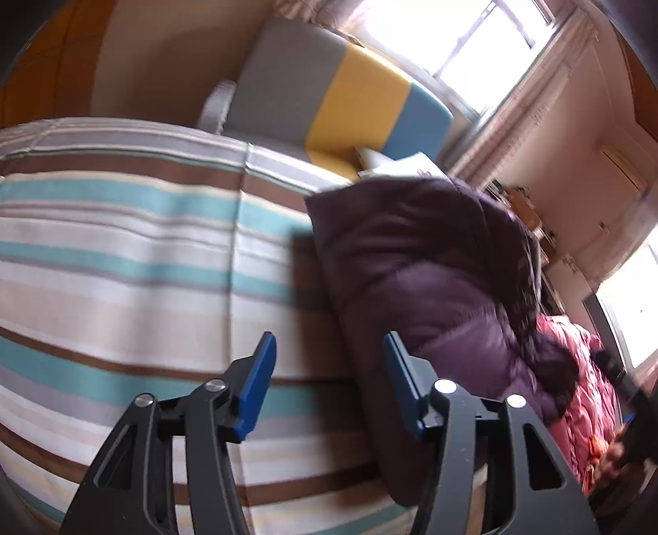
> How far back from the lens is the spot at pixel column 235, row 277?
22 centimeters
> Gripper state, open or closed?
Open, fingers spread apart
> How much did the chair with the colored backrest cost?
I can't tell its price from a photo.
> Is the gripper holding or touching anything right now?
No, nothing is held between the visible gripper fingers.
